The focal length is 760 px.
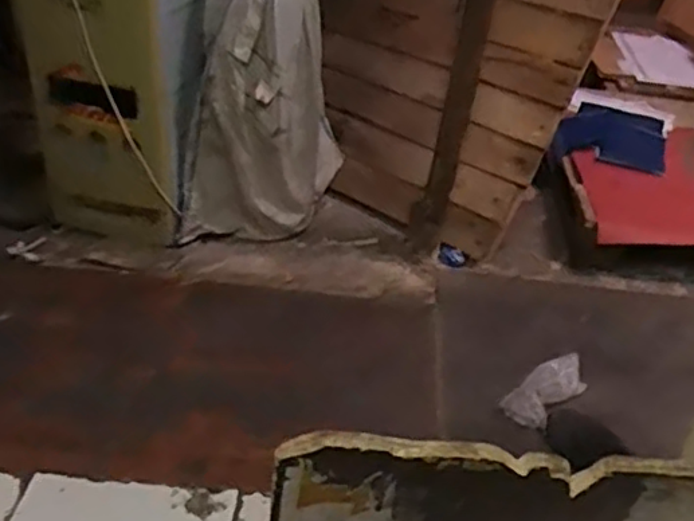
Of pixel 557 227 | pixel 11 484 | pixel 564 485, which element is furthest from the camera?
pixel 557 227

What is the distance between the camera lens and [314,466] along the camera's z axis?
64.8 centimetres

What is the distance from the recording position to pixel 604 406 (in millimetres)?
1336

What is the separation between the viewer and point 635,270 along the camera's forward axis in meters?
1.700

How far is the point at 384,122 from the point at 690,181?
81.4 centimetres

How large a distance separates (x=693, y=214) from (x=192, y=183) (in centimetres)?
121.6

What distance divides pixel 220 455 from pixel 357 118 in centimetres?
97.6

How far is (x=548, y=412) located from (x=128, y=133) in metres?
0.969

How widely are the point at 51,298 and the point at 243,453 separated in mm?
536

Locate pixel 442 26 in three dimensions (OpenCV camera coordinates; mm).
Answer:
(221, -534, 1747)

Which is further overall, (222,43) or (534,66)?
(534,66)

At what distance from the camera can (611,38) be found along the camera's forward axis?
2.576m

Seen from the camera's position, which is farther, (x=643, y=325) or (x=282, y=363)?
(x=643, y=325)

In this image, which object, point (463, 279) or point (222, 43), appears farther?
point (463, 279)

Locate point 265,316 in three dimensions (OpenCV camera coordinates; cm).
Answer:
(-15.0, 10.5, 144.0)

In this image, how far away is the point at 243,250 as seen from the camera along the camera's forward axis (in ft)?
5.373

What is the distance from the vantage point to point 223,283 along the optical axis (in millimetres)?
1526

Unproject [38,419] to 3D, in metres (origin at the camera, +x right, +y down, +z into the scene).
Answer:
(-0.506, 0.263, 1.294)

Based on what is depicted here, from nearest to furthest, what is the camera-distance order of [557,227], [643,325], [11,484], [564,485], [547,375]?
[564,485], [11,484], [547,375], [643,325], [557,227]

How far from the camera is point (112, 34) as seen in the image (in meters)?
1.459

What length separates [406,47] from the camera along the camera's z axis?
5.924 feet

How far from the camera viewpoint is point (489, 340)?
4.638 ft

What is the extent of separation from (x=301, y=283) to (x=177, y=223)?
0.292m
